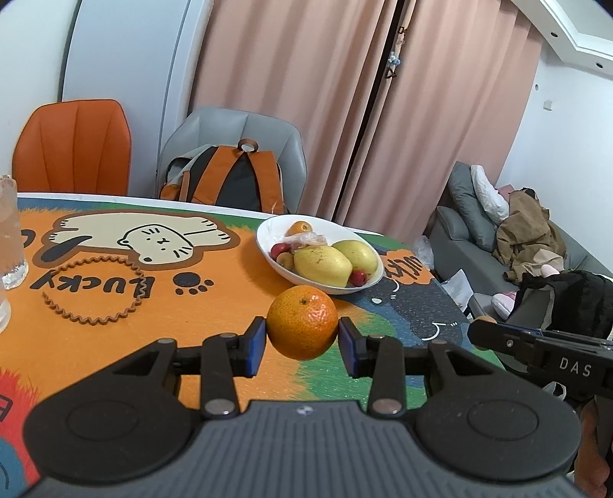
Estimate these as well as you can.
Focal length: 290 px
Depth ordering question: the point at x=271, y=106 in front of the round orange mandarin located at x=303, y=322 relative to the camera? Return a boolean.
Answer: false
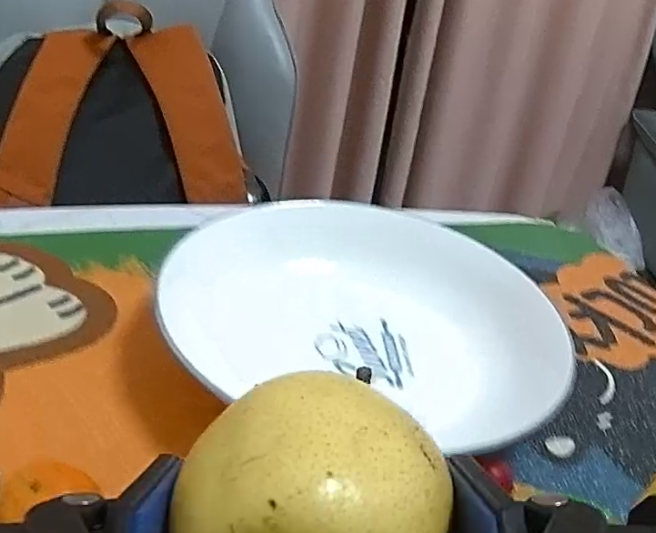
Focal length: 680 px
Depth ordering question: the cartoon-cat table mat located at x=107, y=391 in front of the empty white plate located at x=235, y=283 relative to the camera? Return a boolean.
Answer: true
